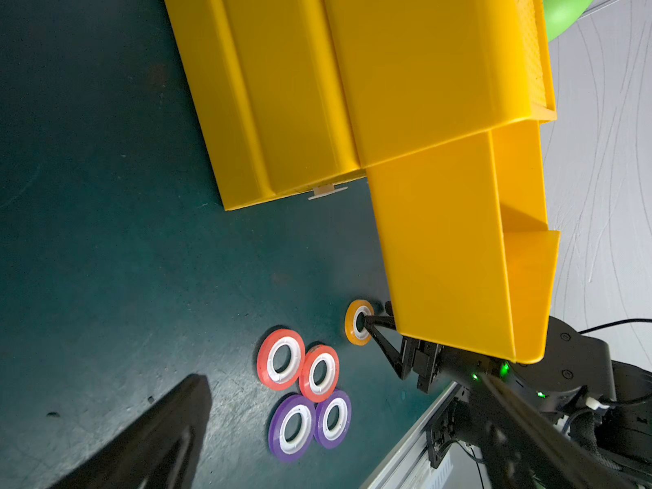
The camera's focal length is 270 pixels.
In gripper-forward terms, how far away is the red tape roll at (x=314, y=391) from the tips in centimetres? ~12.5 cm
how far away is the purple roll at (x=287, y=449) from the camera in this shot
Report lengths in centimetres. ~26.0 cm
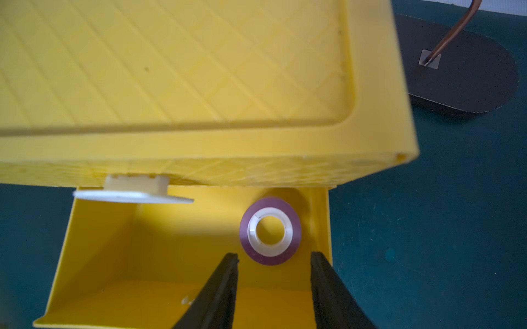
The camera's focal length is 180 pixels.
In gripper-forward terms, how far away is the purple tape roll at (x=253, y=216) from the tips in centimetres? ~8.6 cm
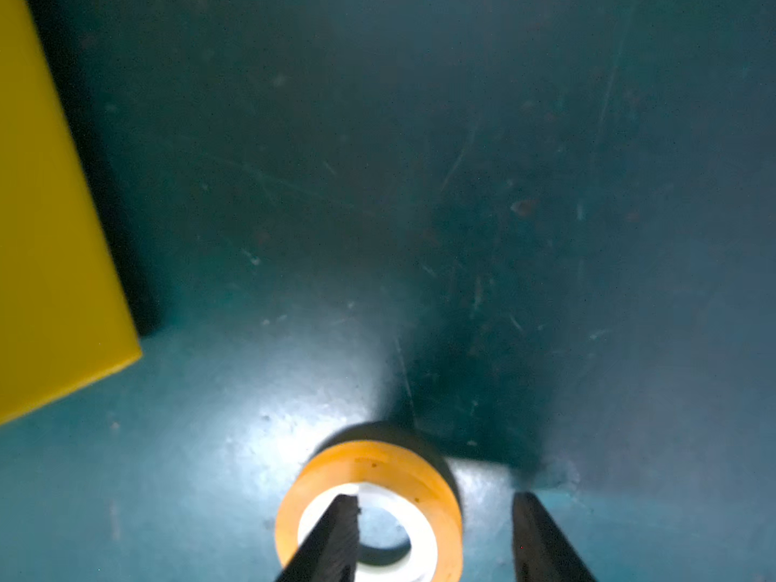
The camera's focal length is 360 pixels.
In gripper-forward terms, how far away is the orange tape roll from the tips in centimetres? ~0.6 cm
